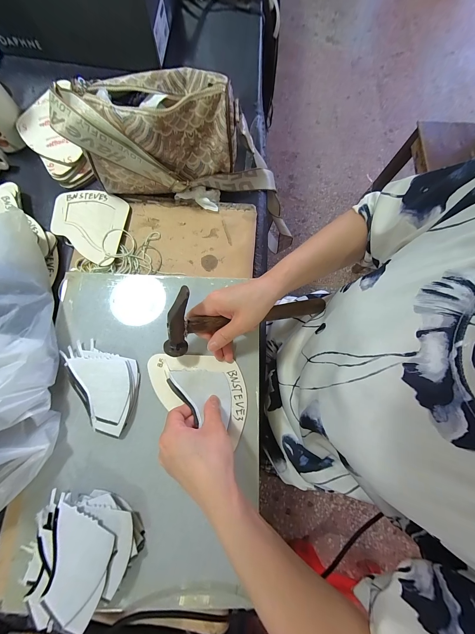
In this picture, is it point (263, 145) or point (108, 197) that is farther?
point (263, 145)

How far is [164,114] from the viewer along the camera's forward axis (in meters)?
0.292

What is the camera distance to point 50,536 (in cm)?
25.7

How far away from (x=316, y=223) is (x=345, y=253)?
3.360 ft

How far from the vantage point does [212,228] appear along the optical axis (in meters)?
0.401

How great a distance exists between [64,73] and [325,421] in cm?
75.4

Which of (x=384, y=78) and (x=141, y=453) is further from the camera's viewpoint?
(x=384, y=78)

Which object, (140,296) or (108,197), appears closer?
(140,296)

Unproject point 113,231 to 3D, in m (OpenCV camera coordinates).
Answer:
(-0.197, -0.135, 0.381)

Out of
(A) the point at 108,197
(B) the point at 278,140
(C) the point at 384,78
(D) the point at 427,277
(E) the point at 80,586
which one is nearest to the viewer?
(D) the point at 427,277

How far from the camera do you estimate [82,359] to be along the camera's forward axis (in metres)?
0.313

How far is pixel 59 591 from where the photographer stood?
240 millimetres

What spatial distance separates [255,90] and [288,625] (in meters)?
0.745

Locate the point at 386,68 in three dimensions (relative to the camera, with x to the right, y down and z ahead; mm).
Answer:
(973, -1618, 1567)

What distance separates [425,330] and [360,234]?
17.2 centimetres

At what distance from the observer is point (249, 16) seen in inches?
20.38

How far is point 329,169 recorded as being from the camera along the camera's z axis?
4.294 ft

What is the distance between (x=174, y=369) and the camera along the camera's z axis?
326 mm

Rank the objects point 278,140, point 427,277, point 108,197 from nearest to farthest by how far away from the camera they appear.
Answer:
point 427,277
point 108,197
point 278,140

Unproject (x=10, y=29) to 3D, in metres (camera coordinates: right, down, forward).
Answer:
(-0.396, -0.502, 0.420)

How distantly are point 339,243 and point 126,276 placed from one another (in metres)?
0.304

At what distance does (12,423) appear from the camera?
0.873 ft

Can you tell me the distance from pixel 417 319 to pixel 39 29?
2.412 ft
